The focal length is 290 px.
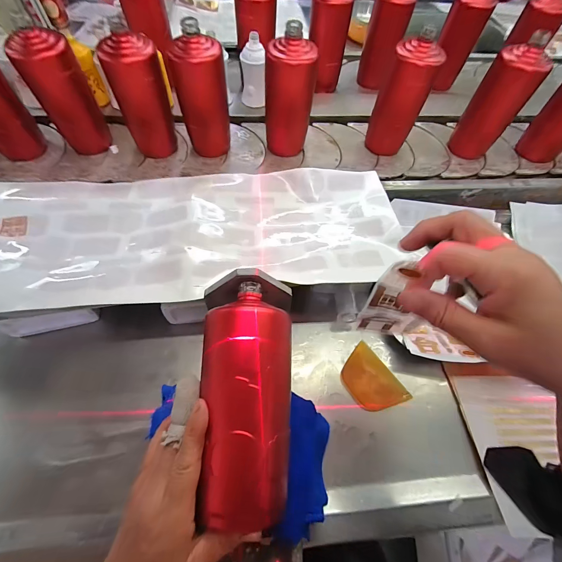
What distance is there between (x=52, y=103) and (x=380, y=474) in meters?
0.70

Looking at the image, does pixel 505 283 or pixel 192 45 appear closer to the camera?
pixel 505 283

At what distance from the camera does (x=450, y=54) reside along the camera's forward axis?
0.68 meters

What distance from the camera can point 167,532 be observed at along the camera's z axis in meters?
0.20

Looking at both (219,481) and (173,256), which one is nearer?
(219,481)

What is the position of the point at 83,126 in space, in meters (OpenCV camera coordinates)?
(-0.343, -0.268, 0.501)

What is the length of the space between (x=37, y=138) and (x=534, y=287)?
0.74 m

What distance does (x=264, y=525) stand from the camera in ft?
0.71

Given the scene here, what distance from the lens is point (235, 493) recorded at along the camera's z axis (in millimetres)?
223

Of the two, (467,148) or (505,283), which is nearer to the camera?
(505,283)

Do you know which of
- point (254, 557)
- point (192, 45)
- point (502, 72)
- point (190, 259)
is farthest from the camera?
point (502, 72)

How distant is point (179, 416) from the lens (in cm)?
24.6

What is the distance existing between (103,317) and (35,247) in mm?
145

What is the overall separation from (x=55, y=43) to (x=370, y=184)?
518 mm

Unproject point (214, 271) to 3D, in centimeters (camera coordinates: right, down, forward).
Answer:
(-8.7, -1.3, 38.0)

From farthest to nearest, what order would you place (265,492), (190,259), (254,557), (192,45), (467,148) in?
(467,148) > (192,45) > (190,259) > (254,557) > (265,492)

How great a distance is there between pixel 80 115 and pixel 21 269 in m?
0.28

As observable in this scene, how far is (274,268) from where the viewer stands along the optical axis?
1.298 feet

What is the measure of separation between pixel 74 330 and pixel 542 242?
2.482 feet

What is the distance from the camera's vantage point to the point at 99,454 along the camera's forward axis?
1.038 ft

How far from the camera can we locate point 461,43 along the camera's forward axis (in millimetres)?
666

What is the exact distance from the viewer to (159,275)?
1.226 feet

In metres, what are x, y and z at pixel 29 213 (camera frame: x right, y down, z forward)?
(-0.371, -0.099, 0.425)
